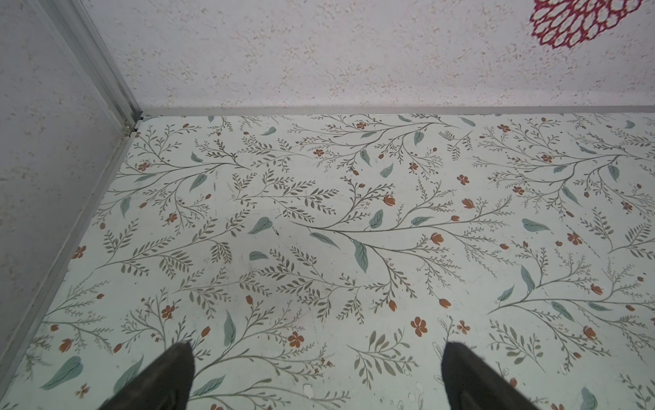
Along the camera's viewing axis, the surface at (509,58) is 18 in out.
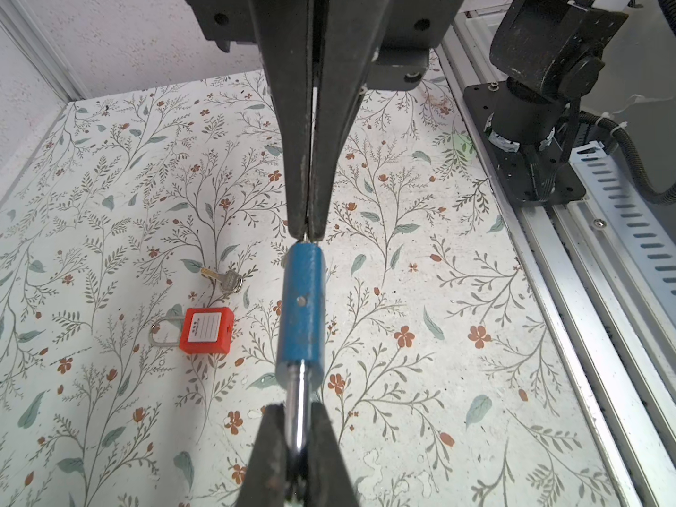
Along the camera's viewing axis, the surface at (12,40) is 19 in out.
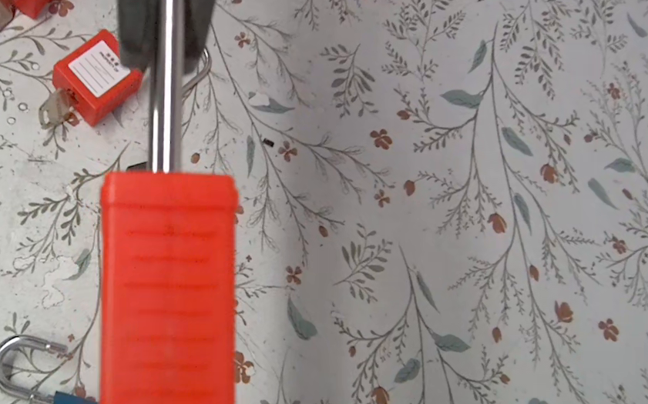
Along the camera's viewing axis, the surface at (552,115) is 20 in out.
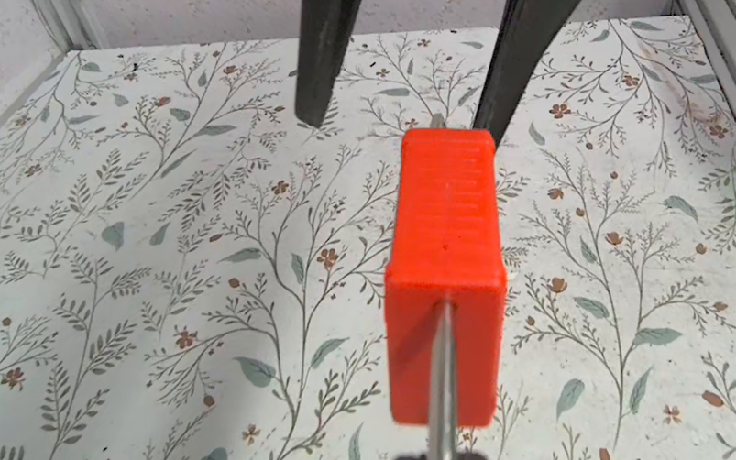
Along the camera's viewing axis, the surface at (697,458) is 13 in out.
